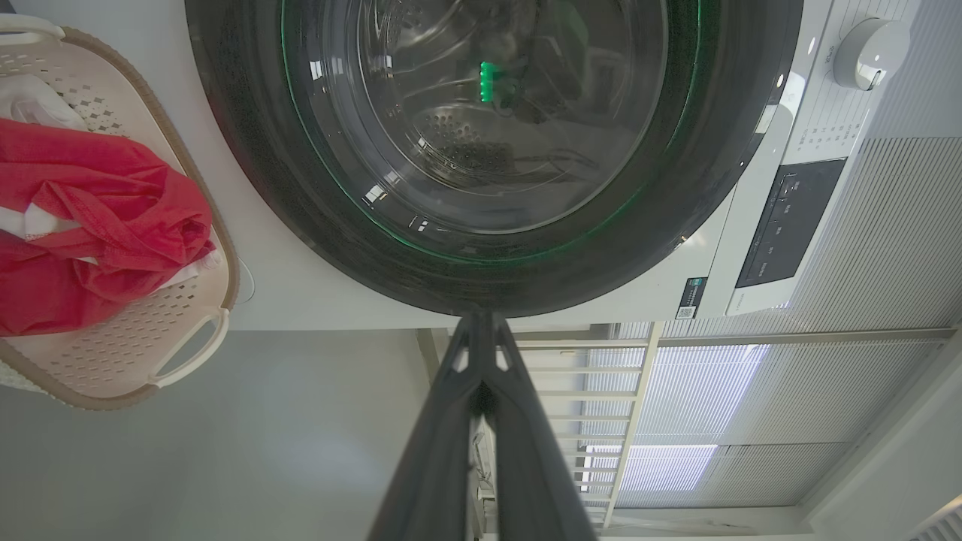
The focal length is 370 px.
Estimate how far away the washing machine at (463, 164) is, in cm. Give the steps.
Actual size ≈ 63.1 cm
Edges: (240, 164), (852, 164)
Apparent size = 852 − 240 = 612 px
Depth = focal length × actual size ÷ apparent size = 370 × 63.1 ÷ 612 = 38.1 cm
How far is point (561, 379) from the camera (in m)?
1.89
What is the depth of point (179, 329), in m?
0.41
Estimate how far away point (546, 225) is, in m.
0.40
